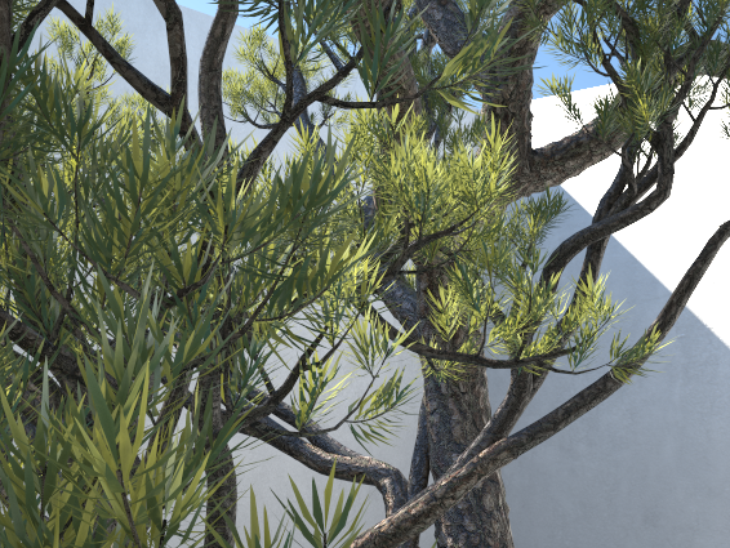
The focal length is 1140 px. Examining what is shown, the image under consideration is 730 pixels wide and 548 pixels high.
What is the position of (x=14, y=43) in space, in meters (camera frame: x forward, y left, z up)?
(0.46, 0.14, 0.09)

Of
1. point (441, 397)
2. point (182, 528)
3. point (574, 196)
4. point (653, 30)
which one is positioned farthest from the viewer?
point (574, 196)

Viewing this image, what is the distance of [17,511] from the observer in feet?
0.83

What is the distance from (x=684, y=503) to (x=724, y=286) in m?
1.00

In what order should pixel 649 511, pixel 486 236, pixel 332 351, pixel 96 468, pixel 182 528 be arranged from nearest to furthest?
pixel 96 468
pixel 332 351
pixel 486 236
pixel 182 528
pixel 649 511

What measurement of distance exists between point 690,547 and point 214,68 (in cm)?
461

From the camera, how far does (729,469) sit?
5.06 metres

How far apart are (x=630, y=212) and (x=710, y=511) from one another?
159 inches

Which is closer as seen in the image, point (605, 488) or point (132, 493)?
point (132, 493)

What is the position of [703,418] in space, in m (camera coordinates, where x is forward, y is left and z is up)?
(5.19, -1.54, -0.66)

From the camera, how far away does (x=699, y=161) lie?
542 cm

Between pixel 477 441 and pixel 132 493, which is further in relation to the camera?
pixel 477 441

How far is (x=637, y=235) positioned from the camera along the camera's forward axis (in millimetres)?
5607

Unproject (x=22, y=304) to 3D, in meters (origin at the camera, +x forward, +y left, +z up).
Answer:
(0.53, 0.16, -0.01)

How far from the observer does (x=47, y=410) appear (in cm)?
26

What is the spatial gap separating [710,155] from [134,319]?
210 inches

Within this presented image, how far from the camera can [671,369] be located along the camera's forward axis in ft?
17.6

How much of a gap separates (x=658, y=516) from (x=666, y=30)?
4.23 meters

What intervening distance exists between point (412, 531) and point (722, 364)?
392 cm

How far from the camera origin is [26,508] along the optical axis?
0.84 feet

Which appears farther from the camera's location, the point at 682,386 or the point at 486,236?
the point at 682,386

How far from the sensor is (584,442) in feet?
18.5

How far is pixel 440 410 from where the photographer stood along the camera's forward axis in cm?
205
